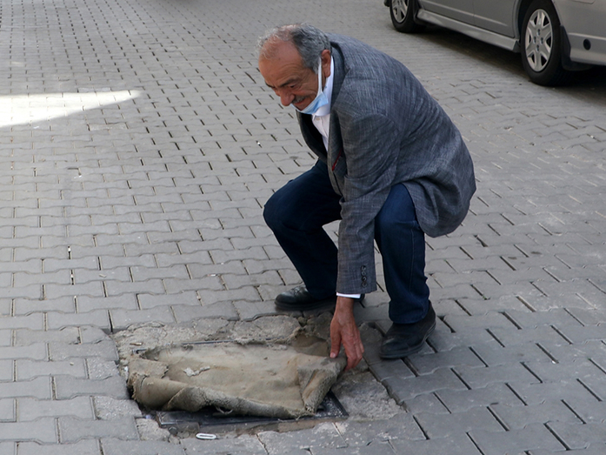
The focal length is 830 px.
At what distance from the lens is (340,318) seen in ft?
10.4

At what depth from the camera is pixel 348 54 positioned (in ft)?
10.1

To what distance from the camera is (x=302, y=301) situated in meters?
3.93

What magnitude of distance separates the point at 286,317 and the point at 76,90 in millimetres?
4873

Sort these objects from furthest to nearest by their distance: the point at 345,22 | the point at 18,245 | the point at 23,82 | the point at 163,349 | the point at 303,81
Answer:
1. the point at 345,22
2. the point at 23,82
3. the point at 18,245
4. the point at 163,349
5. the point at 303,81

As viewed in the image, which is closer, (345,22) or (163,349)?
(163,349)

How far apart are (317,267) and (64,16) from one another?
381 inches

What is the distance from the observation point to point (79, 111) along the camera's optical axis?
23.6 ft

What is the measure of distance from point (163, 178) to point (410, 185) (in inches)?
109

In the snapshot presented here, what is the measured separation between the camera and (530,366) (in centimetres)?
345

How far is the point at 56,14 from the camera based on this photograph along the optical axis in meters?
12.4

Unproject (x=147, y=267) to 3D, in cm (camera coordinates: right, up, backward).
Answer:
(-82, -21, -434)

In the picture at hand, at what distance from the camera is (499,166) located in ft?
19.6

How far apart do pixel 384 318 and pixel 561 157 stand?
2909 mm

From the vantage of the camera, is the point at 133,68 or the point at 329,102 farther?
the point at 133,68

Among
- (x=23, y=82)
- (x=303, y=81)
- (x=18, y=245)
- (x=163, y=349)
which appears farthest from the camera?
(x=23, y=82)

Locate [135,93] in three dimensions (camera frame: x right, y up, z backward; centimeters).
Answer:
(-159, 127, -786)

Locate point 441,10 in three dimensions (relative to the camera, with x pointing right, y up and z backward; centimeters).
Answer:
(165, 259, -982)

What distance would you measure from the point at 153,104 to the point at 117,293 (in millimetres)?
3745

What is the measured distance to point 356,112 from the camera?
297 centimetres

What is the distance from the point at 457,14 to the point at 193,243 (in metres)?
5.92

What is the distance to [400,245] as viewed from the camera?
10.8ft
